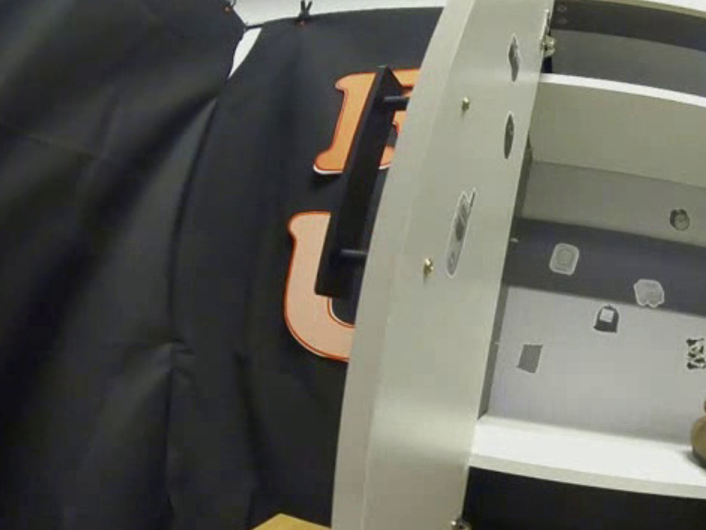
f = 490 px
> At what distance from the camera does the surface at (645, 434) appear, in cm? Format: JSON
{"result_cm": 57.2}
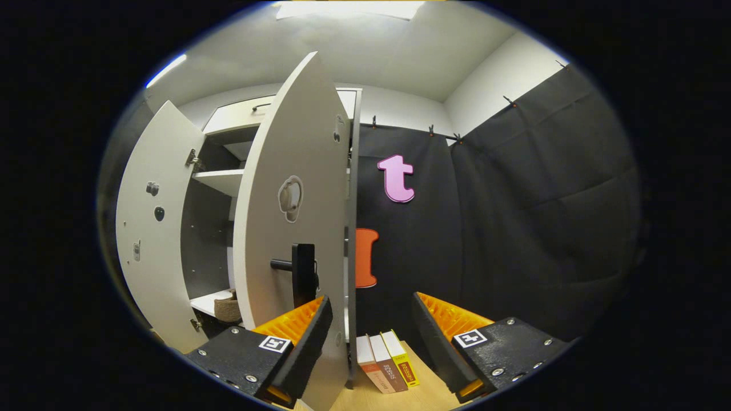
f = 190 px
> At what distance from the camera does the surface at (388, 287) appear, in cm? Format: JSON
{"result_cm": 74.1}
